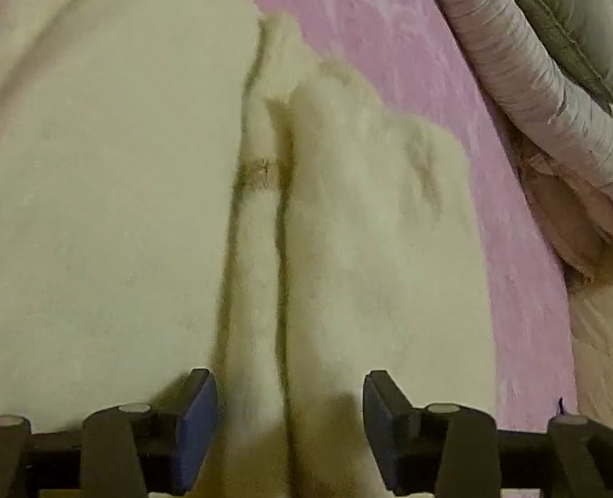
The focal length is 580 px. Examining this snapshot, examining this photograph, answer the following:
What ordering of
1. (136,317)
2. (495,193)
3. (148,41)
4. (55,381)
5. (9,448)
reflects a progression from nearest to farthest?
1. (9,448)
2. (55,381)
3. (136,317)
4. (148,41)
5. (495,193)

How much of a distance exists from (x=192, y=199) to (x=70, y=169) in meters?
0.043

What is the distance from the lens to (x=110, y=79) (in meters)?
0.143

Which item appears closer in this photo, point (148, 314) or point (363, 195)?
point (148, 314)

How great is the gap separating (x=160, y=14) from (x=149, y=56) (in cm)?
2.1

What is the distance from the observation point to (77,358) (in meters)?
0.118

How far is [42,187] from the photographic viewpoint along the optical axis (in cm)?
11.8

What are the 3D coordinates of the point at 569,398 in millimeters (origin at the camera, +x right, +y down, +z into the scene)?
(502, 283, 1019)

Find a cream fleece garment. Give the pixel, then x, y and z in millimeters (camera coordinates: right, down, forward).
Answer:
[85, 243], at (-49, -1, 126)

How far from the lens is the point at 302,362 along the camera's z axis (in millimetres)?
161

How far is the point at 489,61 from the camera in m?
0.788

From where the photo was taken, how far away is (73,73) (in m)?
0.132

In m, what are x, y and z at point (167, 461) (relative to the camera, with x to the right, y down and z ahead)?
(-0.023, 0.036, 0.093)

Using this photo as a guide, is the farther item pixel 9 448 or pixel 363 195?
pixel 363 195

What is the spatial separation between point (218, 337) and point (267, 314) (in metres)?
0.016

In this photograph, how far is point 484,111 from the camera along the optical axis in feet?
2.679

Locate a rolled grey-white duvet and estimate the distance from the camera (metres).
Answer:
(489,16), 0.731 metres

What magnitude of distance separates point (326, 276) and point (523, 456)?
0.307 ft

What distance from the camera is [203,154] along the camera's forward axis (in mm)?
172
